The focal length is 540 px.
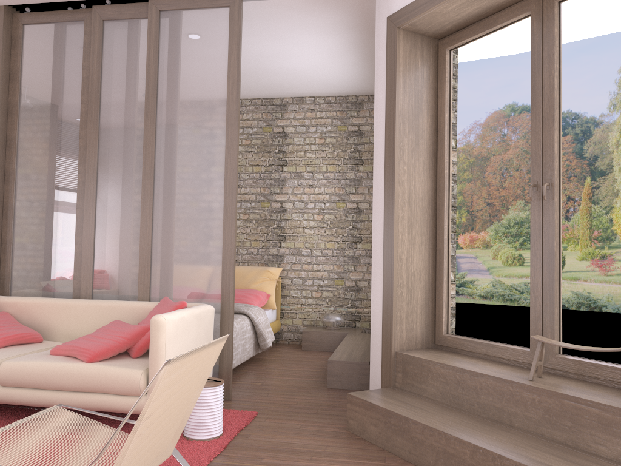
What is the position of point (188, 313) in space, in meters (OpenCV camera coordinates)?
(-0.80, 0.53, 3.55)

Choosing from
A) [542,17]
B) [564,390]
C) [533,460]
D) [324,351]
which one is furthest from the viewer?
[324,351]

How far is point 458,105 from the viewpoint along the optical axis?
12.5 ft

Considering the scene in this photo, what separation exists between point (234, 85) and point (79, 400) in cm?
254

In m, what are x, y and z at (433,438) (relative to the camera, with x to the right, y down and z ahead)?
(0.64, 1.07, 2.81)

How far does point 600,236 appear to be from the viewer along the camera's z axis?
2.88m

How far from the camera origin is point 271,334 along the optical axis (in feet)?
18.9

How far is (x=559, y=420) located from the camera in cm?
263

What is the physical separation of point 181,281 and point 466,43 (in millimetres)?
2772

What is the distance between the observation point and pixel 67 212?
4588 mm

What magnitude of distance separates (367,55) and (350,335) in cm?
308

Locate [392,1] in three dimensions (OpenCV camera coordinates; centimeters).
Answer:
(60, -169, 393)

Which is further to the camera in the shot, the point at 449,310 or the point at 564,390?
the point at 449,310

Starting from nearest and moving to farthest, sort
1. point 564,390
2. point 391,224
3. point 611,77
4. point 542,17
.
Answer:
point 564,390 < point 611,77 < point 542,17 < point 391,224

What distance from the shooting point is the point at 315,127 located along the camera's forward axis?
7.06m

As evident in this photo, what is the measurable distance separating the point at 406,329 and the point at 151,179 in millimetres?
2331

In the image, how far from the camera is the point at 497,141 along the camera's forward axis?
350 centimetres

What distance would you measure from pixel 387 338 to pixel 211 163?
1924mm

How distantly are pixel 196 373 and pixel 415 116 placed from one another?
2510 mm

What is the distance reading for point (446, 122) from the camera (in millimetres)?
3890

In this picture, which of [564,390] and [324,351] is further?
[324,351]

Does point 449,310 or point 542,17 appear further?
point 449,310

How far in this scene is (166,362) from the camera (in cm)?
180
